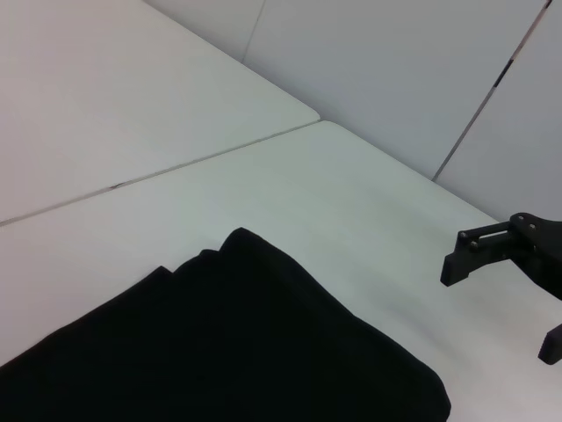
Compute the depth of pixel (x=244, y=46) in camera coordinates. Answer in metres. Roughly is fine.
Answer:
Around 0.91 m.
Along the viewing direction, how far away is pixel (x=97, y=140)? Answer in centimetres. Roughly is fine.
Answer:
Around 53 cm.
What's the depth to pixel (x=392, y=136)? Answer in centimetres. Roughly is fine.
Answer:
Around 84 cm.
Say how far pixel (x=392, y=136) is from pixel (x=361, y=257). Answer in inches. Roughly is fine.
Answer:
Around 14 in.
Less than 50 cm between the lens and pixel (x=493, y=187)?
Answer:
No.
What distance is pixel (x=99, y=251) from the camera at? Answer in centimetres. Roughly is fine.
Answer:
Around 40 cm.
